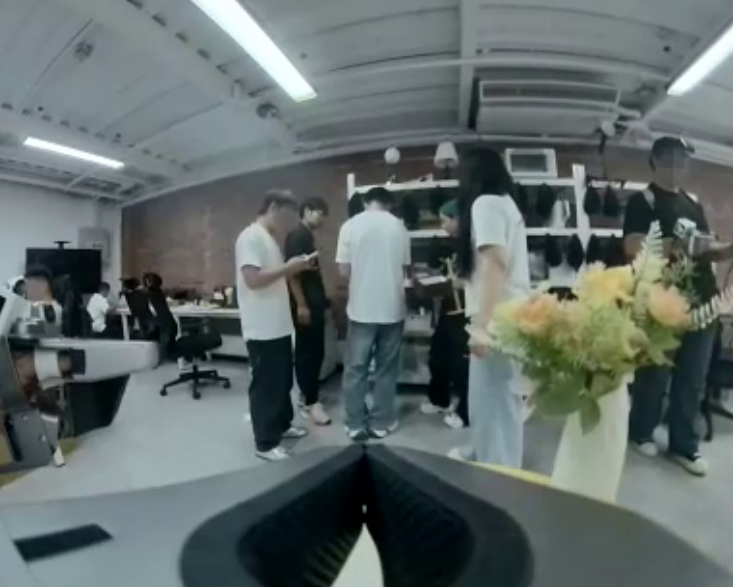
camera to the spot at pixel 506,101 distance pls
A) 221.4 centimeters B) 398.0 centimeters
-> A
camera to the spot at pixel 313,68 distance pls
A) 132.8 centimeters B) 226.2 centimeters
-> B
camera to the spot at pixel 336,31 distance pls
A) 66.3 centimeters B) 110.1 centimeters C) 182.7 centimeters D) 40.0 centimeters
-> C
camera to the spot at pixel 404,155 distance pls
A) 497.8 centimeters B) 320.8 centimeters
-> B
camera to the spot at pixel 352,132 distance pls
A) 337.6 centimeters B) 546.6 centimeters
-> A
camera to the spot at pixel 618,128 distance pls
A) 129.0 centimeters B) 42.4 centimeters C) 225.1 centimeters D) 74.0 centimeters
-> C
